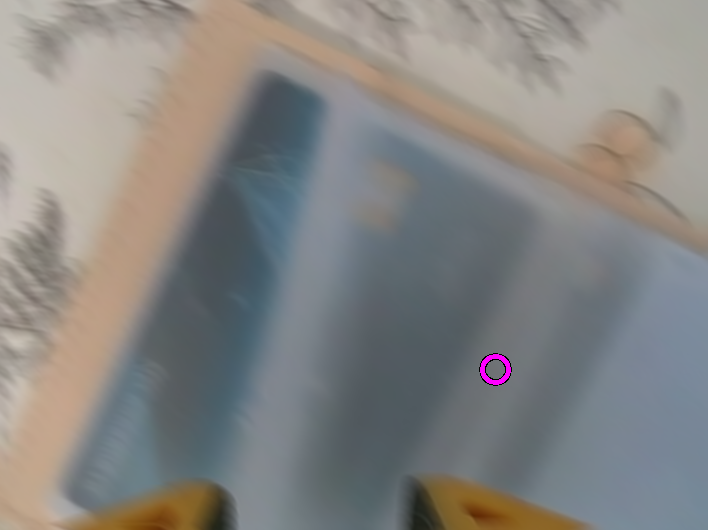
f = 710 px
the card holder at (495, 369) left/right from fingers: 32mm to the right
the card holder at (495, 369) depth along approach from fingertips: 38mm
